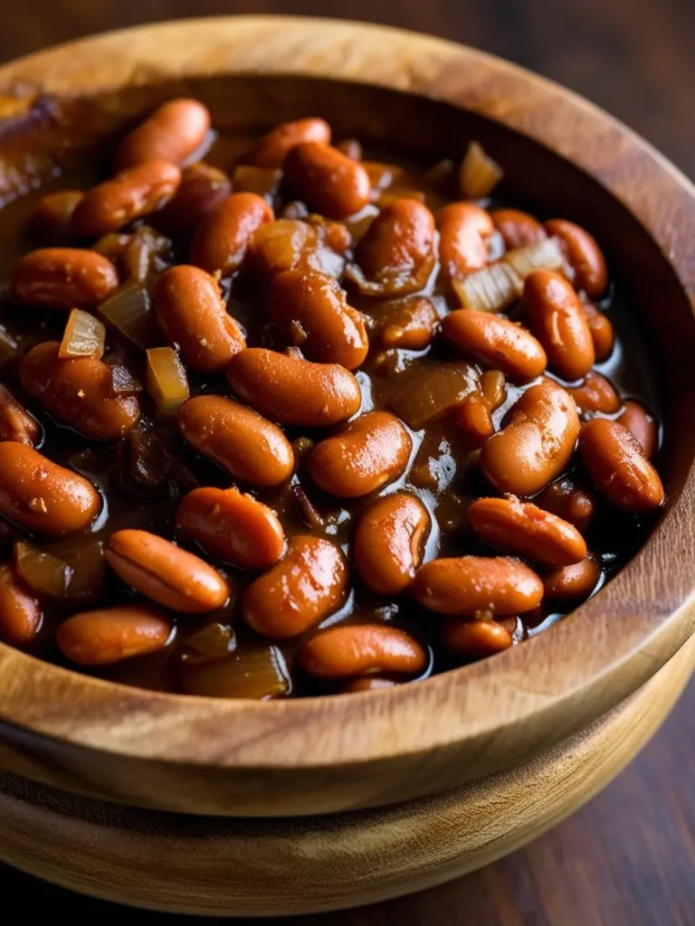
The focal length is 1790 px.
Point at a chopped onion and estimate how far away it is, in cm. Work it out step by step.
Pixel: (434, 393)
Endpoints: (397, 415), (476, 370)
Span in the image = √((476 − 397)² + (415 − 370)²) = 91 px
Physical span ≈ 1.2 cm
Depth = focal length × physical span / span in the image = 1790 × 1.2 / 91 = 23.6 cm
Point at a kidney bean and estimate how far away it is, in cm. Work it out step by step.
Pixel: (294, 388)
Endpoints: (227, 370), (358, 405)
Span in the image = √((358 − 227)² + (405 − 370)²) = 136 px
Physical span ≈ 1.7 cm
Depth = focal length × physical span / span in the image = 1790 × 1.7 / 136 = 22.4 cm
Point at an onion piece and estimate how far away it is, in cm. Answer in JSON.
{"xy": [166, 380], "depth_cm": 22.3}
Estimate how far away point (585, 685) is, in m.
0.202
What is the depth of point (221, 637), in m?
0.210
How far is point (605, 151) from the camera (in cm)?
26.0
